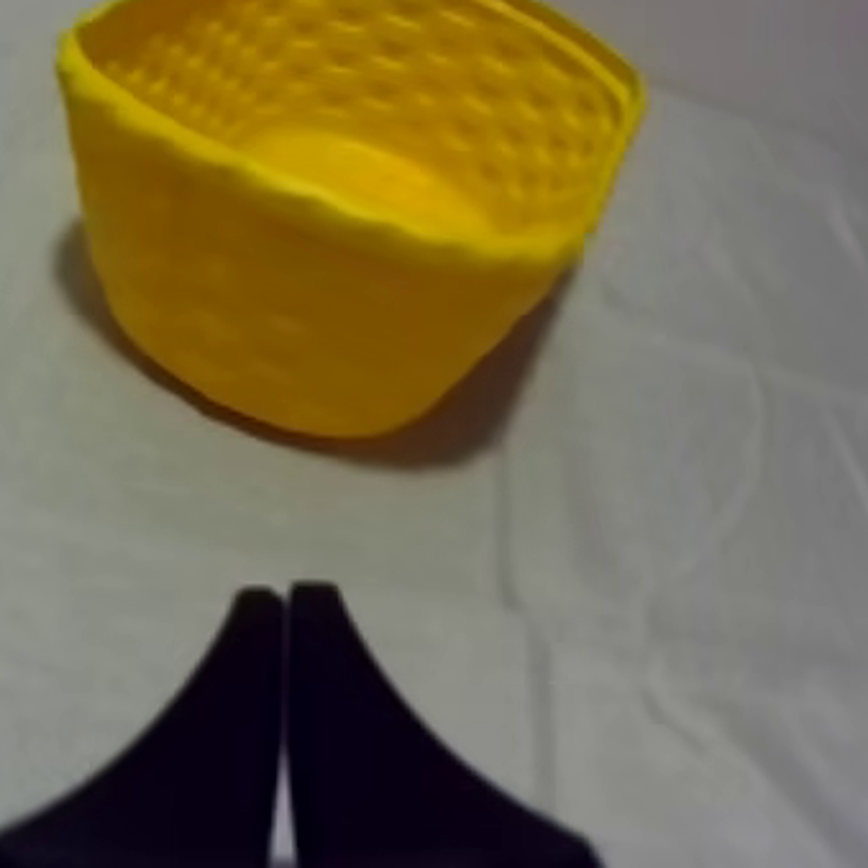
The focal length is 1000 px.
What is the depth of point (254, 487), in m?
0.326
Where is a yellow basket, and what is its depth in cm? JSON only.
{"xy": [354, 121], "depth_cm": 46.3}
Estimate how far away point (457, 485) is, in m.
0.346
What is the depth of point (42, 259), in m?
0.375
